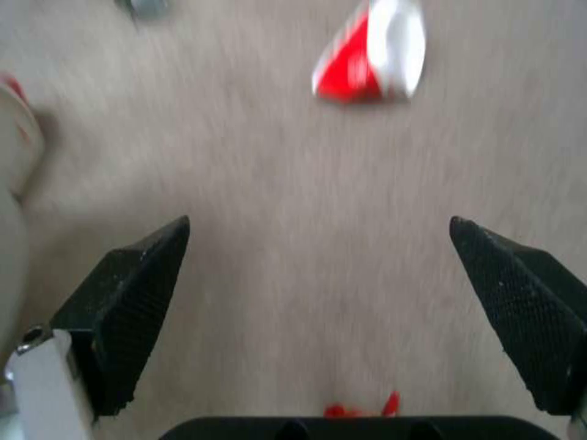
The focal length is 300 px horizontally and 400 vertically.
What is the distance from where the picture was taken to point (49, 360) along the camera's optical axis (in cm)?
6.3

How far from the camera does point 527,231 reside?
21.9cm

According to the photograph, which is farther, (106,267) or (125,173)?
(125,173)

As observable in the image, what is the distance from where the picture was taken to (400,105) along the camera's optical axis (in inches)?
10.76

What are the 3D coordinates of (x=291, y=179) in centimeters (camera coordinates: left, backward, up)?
(0.1, -25.4, 2.8)

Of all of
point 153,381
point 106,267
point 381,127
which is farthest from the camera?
point 381,127

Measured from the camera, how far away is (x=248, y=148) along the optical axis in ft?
0.885

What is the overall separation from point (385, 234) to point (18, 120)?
0.364 m

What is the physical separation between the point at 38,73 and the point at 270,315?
34.9cm

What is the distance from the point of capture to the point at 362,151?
258 millimetres

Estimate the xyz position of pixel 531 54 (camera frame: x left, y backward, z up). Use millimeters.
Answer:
(-231, -282, 122)

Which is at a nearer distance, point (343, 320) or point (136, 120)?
point (343, 320)

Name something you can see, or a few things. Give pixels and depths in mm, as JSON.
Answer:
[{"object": "crushed red-and-white cup", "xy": [373, 55], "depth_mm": 285}]

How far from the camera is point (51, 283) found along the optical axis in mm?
238

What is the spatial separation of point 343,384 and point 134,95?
291 mm

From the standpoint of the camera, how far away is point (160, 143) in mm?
281

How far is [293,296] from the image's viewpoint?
0.710 feet

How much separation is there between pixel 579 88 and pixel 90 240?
1.443 feet
